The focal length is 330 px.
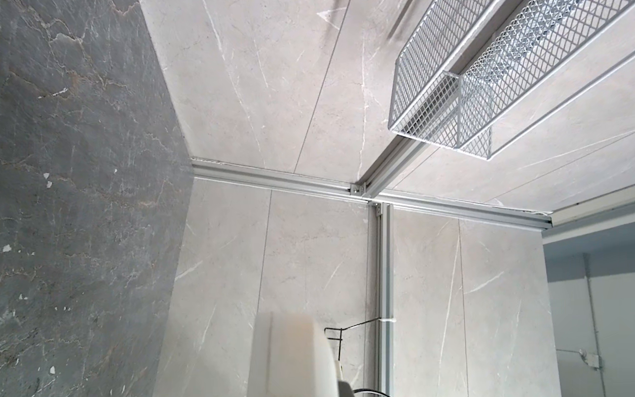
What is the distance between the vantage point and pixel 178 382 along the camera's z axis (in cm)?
65.3

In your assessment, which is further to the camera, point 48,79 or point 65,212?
point 65,212

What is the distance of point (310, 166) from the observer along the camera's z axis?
2.523 feet

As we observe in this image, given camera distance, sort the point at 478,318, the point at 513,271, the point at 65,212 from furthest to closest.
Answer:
the point at 513,271
the point at 478,318
the point at 65,212

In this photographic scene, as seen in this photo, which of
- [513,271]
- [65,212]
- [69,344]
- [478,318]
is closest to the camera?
[65,212]

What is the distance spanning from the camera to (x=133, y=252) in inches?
16.12

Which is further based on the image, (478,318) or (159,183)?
(478,318)

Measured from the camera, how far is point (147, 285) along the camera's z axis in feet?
1.573

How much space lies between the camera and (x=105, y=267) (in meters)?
0.335

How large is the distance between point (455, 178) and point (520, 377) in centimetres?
49.1

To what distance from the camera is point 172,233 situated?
596mm

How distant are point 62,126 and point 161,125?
0.233 metres

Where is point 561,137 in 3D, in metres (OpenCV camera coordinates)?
(0.416, -0.096, 0.590)

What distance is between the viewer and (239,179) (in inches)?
31.27

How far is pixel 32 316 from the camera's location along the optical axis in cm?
22.5

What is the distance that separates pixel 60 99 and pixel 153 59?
20.1 centimetres

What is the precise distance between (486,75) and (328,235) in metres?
0.494

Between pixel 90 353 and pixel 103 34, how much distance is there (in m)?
0.288

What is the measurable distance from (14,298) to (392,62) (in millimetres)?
459

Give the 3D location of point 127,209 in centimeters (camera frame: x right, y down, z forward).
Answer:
(-22.3, 1.2, 37.8)

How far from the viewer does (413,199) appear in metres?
0.872

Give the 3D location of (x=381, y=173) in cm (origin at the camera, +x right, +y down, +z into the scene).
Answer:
(13.6, -5.0, 72.4)

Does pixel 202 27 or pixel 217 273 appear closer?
pixel 202 27
